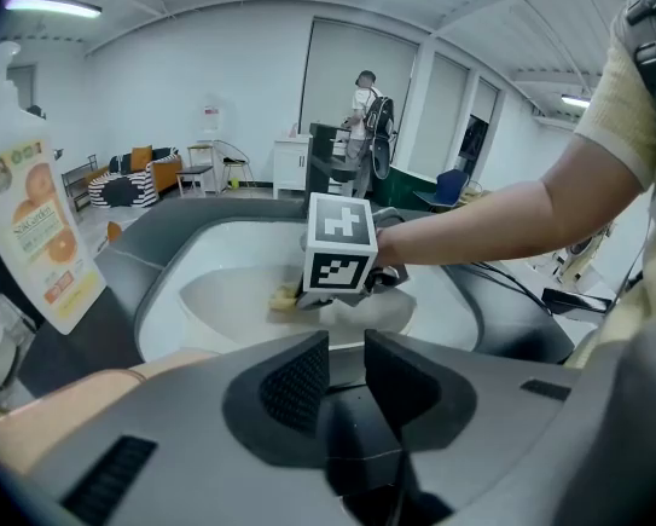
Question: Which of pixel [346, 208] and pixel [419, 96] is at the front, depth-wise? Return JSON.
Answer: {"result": "pixel [346, 208]"}

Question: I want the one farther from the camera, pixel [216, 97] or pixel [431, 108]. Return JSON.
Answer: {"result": "pixel [431, 108]"}

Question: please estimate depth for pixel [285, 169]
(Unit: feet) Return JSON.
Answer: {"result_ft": 7.2}

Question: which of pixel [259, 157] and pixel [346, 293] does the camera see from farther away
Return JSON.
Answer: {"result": "pixel [259, 157]"}

